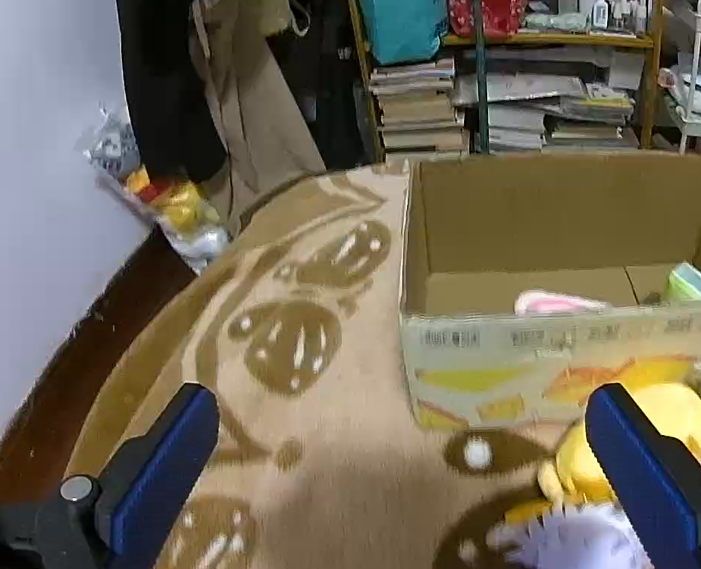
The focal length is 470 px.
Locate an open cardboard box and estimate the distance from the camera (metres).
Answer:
(599, 362), 0.216 metres

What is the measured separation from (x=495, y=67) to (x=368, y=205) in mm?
697

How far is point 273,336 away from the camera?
39.0 cm

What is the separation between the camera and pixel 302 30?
1.001 m

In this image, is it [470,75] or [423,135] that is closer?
[470,75]

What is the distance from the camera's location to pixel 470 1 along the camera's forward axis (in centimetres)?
79.9

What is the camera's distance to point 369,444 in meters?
0.294

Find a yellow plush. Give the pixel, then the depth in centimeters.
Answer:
[675,412], 19.3 centimeters

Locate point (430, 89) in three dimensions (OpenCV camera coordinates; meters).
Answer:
(0.176, -0.440, 0.985)

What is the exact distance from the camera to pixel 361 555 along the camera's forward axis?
0.241 m

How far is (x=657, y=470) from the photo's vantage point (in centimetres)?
6.9

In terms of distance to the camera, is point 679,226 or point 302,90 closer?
point 679,226

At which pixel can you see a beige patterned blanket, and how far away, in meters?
(333, 519), 0.262 meters

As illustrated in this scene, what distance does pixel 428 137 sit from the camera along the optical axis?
1.077m

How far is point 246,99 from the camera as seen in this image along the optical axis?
0.987 m

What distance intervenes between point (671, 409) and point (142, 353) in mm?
470

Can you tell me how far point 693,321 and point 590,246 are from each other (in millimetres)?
156

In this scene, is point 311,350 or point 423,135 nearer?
point 311,350

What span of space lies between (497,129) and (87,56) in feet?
3.329

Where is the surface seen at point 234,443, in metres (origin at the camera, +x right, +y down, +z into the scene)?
(-0.087, 0.116, 0.323)
